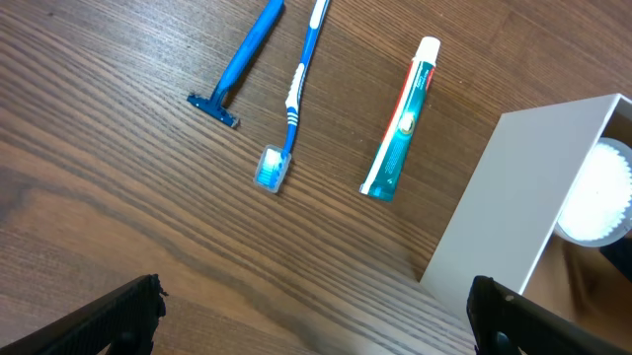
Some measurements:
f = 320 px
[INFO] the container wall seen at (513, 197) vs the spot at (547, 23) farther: the spot at (547, 23)
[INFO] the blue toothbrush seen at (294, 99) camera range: 10.5 inches
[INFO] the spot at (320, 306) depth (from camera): 11.6 inches
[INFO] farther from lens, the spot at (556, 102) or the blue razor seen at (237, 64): the spot at (556, 102)
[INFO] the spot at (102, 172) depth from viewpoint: 10.2 inches
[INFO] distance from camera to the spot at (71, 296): 10.4 inches
